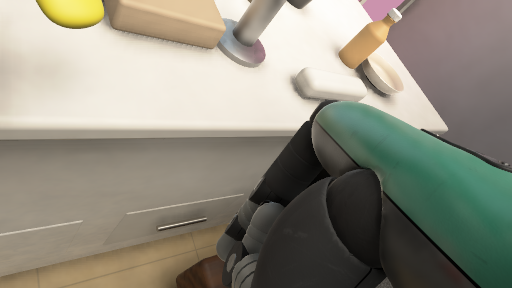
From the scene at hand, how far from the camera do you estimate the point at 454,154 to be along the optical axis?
0.086 m

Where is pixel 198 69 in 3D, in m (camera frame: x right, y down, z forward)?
(-0.096, -0.124, 0.525)

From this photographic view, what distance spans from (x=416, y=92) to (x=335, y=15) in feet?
1.347

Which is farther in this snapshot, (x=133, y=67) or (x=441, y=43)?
(x=441, y=43)

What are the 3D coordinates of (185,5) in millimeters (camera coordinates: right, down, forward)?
(-113, -221, 504)

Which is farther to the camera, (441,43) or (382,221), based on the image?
(441,43)

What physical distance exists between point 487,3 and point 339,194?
1.804 meters

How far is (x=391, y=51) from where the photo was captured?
1.269m

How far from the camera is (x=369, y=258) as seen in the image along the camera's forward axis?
0.091 m

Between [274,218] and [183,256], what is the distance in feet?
3.673

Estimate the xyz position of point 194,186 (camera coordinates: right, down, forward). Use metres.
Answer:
(-0.154, 0.107, 0.793)

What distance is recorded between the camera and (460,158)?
84mm

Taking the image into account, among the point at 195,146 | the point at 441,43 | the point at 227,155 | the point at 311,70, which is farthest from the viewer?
the point at 441,43

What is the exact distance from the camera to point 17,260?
78.0cm

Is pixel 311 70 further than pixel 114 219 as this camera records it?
No

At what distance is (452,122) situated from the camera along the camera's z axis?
1549mm

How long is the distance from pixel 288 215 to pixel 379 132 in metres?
0.042

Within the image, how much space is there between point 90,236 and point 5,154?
48.9 centimetres

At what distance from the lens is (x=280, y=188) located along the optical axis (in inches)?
6.78

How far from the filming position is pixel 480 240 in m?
0.064

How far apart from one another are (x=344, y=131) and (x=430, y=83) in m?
1.755

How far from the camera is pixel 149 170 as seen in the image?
0.618 metres

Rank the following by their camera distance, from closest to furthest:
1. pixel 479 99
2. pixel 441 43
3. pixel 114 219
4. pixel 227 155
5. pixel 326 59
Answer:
pixel 227 155 < pixel 114 219 < pixel 326 59 < pixel 479 99 < pixel 441 43
